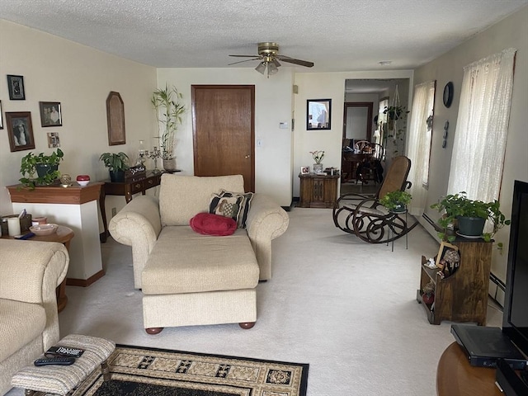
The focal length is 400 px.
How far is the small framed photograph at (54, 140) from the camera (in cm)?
378.9
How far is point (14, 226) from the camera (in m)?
2.95
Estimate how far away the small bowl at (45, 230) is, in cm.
299.8
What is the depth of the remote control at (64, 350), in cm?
202.1
